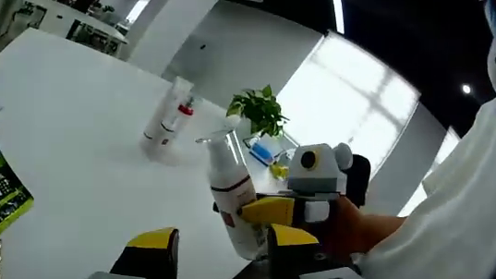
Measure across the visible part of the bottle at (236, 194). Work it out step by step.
Real size: about 3.4 cm
Edges: (215, 202), (254, 189)
Size in pixels = sqrt((254 - 215)^2 + (202 - 189)^2) = 41 px
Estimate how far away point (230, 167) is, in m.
0.147
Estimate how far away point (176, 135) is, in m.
0.468
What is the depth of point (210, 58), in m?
3.264
